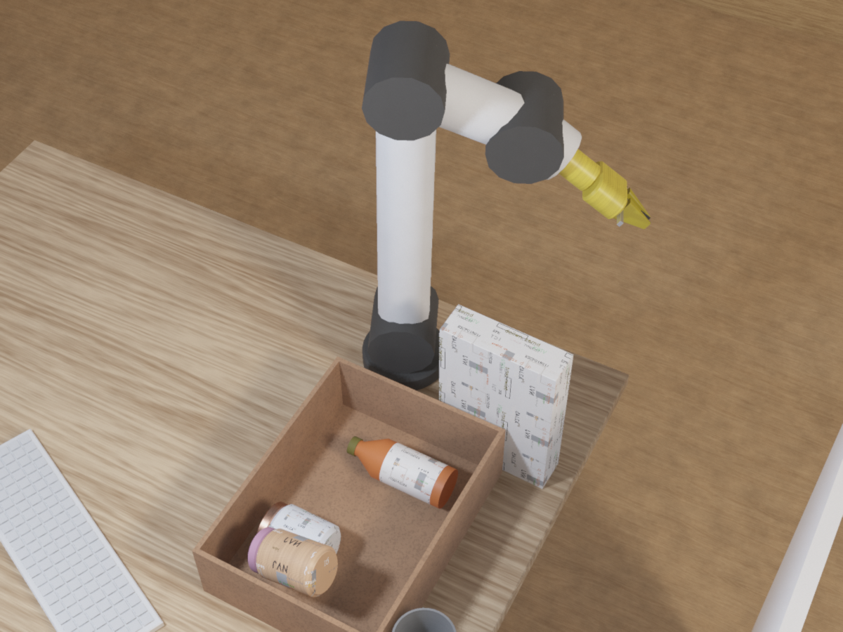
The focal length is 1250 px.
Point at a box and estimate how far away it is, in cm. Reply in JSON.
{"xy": [507, 387], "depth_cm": 183.2}
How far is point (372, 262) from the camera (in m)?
3.575
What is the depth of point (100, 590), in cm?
184.8
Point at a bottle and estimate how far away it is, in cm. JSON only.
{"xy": [406, 470], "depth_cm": 192.3}
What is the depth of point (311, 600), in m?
1.851
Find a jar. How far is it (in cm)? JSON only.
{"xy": [293, 561], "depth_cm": 172.7}
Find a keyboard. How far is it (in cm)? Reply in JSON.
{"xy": [64, 548], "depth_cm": 189.4}
